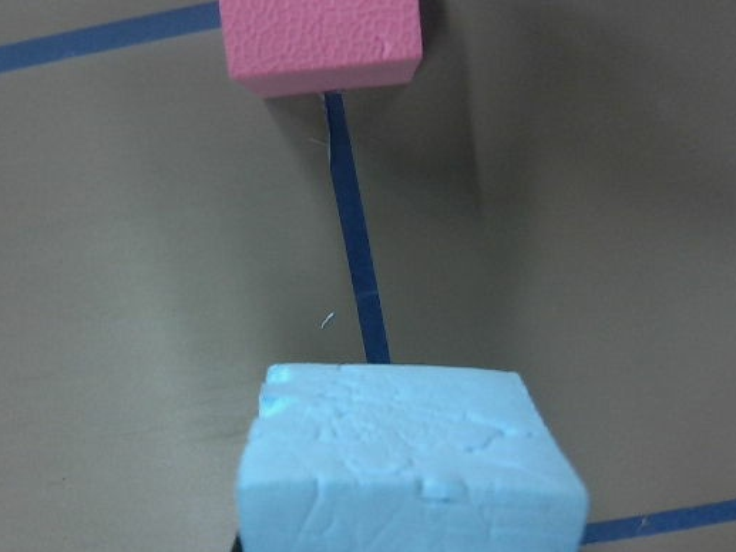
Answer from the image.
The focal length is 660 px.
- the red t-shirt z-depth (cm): red t-shirt not visible
- camera depth of the spot at (678,39) (cm): 25.7
- nearer to lens (the pink cube / the spot at (405,407)): spot at (405,407)
